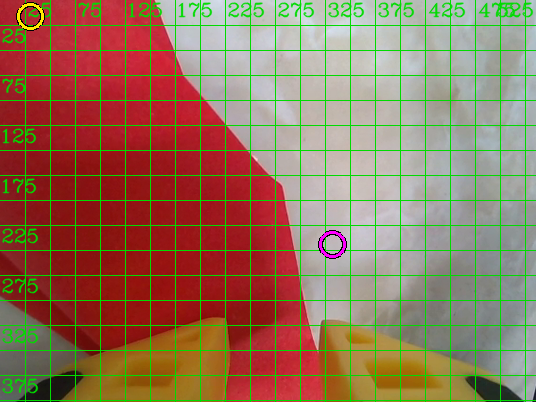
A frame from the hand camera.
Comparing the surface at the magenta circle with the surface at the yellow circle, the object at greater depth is the surface at the magenta circle.
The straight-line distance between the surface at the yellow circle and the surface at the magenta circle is 3.7 inches.
